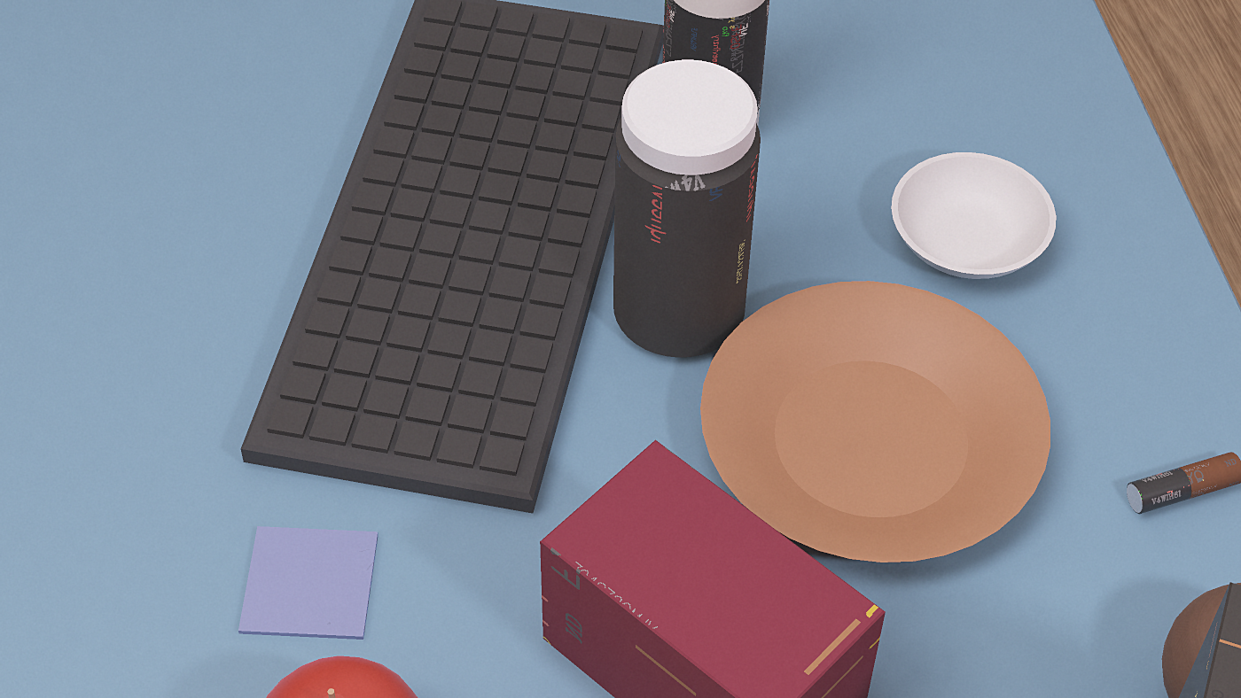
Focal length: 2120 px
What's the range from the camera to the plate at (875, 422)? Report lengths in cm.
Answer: 94.5 cm.
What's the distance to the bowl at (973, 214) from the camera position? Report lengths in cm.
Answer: 102.3 cm.
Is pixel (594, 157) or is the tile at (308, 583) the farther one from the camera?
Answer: Pixel (594, 157).
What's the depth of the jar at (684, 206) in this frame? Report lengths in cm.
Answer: 88.4 cm.
